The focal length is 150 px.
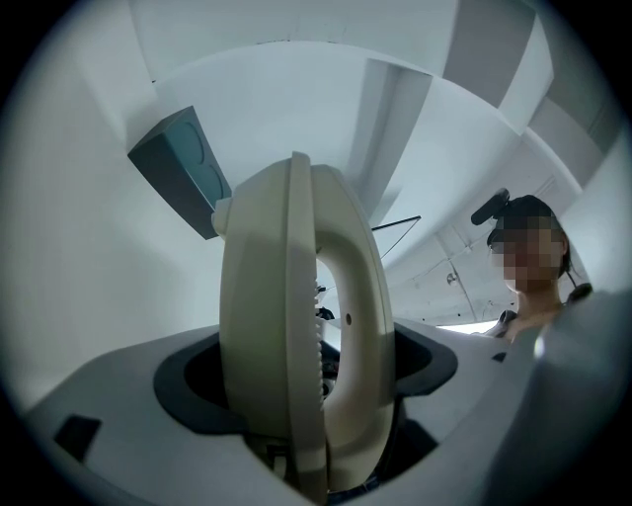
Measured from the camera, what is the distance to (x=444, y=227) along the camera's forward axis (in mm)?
1754

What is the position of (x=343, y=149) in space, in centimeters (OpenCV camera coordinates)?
(12.0, -44.3, 57.5)

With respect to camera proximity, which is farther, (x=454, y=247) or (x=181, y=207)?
(x=454, y=247)

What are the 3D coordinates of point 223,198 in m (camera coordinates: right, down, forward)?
(-0.213, -0.122, 0.303)

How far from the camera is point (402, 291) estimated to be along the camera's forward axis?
10.170 ft

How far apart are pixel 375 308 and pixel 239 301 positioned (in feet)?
0.22

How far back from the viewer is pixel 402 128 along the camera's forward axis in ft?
1.41

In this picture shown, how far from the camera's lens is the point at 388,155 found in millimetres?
557

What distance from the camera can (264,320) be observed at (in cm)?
6.0

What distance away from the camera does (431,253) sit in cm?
212.6

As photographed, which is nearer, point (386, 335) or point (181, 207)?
point (386, 335)

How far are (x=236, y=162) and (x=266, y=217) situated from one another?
0.59 m

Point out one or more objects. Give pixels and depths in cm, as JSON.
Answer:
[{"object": "telephone", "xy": [295, 325], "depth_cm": 5.8}]

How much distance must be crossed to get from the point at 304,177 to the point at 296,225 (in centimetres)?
3.1

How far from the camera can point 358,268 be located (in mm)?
77

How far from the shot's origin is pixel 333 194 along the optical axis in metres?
0.09

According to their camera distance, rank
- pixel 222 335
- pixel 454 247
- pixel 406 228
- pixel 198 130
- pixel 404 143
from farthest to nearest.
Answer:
pixel 454 247
pixel 406 228
pixel 404 143
pixel 198 130
pixel 222 335

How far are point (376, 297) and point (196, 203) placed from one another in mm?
304
